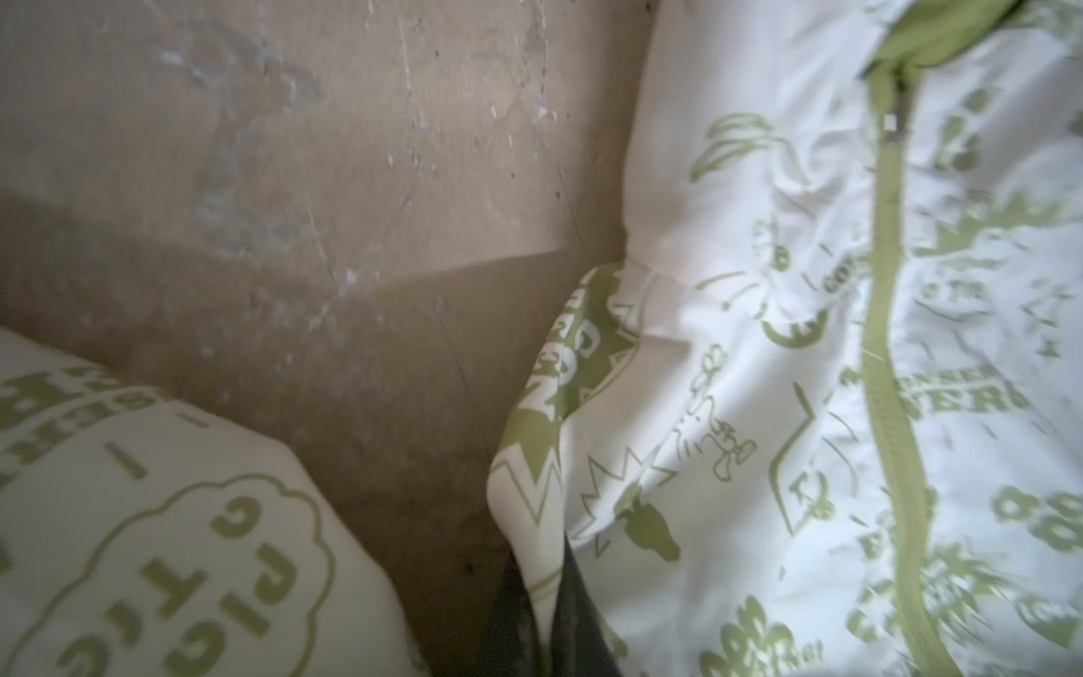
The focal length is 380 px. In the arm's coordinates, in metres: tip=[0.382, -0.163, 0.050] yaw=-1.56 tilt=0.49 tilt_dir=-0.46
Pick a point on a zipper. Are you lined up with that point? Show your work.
Zipper: pixel (893, 433)
Where the gripper would land: (516, 492)
Gap right in the image ≈ 0.137 m
Gap up in the image ≈ 0.014 m
Image right, in the arm's axes = (cos(yaw), sin(yaw)) = (cos(-1.56), sin(-1.56)) = (0.011, -1.000)
Image up, in the arm's axes = (-sin(yaw), cos(yaw)) = (1.000, 0.011)
Move = gap right × image right + gap up × image up = 0.137 × (0.011, -1.000) + 0.014 × (1.000, 0.011) = (0.016, -0.137) m
Target = tip + move = (0.382, -0.163) + (0.016, -0.137) = (0.398, -0.300) m
Distance to move = √(0.016² + (-0.137)²) = 0.138 m
Lined up (within 0.02 m)? 0.138 ≥ 0.02, so no
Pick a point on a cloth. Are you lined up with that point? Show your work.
Cloth: pixel (863, 313)
Where the gripper would land: (516, 492)
Gap right in the image ≈ 0.119 m
Gap up in the image ≈ 0.055 m
Image right, in the arm's axes = (cos(yaw), sin(yaw)) = (cos(-1.56), sin(-1.56)) = (0.011, -1.000)
Image up, in the arm's axes = (-sin(yaw), cos(yaw)) = (1.000, 0.011)
Move = gap right × image right + gap up × image up = 0.119 × (0.011, -1.000) + 0.055 × (1.000, 0.011) = (0.056, -0.118) m
Target = tip + move = (0.382, -0.163) + (0.056, -0.118) = (0.438, -0.281) m
Distance to move = √(0.056² + (-0.118)²) = 0.131 m
Lined up (within 0.02 m)? 0.131 ≥ 0.02, so no
